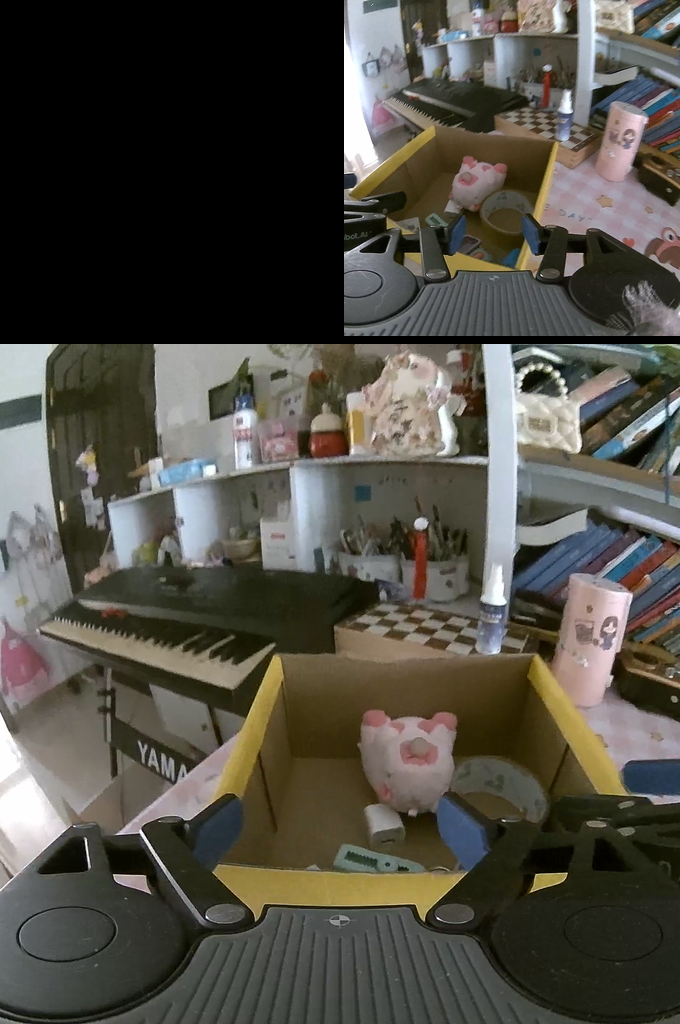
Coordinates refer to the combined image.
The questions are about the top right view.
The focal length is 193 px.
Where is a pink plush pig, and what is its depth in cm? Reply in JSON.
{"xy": [478, 181], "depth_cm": 28.5}
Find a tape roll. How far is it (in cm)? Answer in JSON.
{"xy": [505, 210], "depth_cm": 32.6}
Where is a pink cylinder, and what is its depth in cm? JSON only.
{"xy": [619, 142], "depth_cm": 32.2}
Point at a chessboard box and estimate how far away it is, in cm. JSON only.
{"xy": [551, 132], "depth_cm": 46.3}
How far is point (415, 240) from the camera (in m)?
0.09
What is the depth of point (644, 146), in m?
0.41
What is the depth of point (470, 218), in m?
0.32
